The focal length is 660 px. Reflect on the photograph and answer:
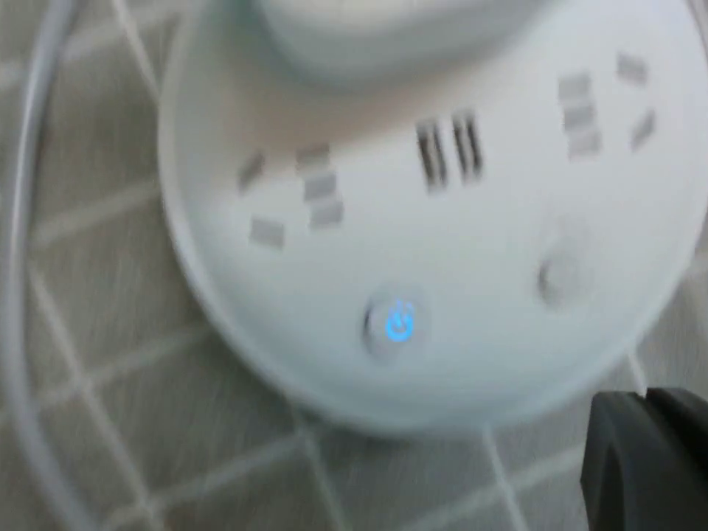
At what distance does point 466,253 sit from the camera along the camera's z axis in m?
0.162

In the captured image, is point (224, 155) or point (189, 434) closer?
point (224, 155)

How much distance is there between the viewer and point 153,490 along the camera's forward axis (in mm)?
191

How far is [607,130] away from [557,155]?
14mm

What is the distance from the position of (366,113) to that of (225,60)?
34mm

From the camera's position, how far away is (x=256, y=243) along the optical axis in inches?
6.31

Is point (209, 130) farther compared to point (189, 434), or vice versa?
point (189, 434)

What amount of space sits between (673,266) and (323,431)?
0.343 feet

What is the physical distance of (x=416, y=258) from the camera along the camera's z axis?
16.1 cm

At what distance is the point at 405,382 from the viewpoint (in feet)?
0.538

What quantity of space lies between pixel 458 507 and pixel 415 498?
0.043 feet

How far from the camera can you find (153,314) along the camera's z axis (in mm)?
188

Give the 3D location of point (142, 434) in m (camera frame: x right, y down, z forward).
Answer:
(-0.059, 0.047, 0.190)

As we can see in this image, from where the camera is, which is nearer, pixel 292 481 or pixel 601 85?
pixel 601 85

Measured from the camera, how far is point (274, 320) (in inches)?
6.37

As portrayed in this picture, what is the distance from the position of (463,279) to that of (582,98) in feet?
0.173

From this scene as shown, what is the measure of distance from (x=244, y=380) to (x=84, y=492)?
54 millimetres

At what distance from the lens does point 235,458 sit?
19.1 cm

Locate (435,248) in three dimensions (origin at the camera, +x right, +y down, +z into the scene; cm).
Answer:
(2.0, -0.4, 16.1)

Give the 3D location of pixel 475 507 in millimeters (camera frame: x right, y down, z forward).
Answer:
(36, 71, 194)

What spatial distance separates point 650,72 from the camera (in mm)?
160
